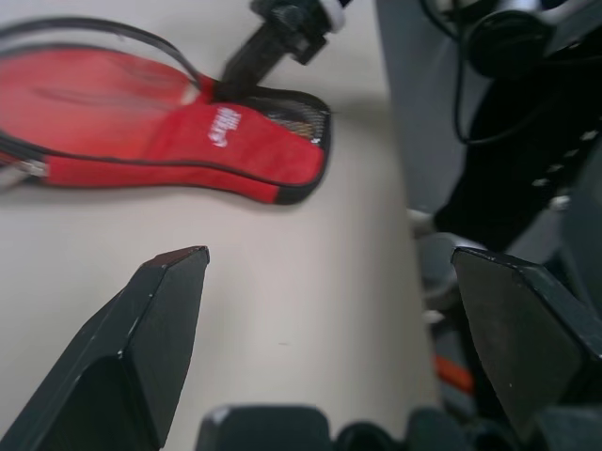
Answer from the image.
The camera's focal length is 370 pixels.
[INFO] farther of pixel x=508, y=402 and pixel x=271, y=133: Pixel x=271, y=133.
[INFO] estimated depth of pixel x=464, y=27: 0.29 metres.
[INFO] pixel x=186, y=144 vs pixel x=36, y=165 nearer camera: Pixel x=36, y=165.
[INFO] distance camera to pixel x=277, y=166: 0.26 metres.
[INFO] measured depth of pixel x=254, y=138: 0.27 metres.
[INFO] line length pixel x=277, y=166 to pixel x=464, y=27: 0.19 metres.
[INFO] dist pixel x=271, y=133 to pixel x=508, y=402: 0.23 metres.
